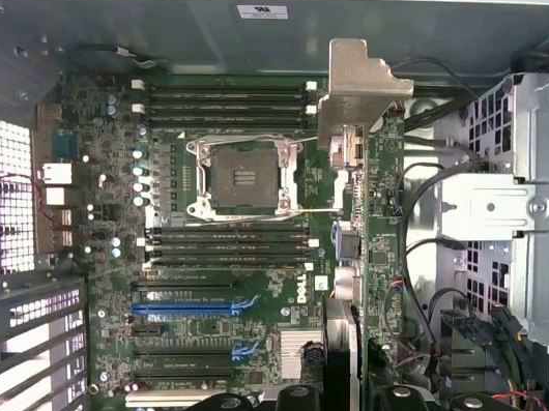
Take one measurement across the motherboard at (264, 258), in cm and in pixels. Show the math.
True size ≈ 28.9 cm
Edges: (74, 258), (398, 258)
Size in the image = 398 − 74 = 324 px
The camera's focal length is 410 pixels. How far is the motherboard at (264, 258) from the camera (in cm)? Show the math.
Distance from the camera = focal length × true size ÷ size in the image = 410 × 28.9 ÷ 324 = 36.6 cm
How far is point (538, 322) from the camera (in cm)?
29.2
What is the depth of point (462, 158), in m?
0.384
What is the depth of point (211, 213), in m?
0.362
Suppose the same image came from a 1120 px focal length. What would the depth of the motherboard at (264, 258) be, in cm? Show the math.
Distance from the camera = focal length × true size ÷ size in the image = 1120 × 28.9 ÷ 324 = 99.9 cm
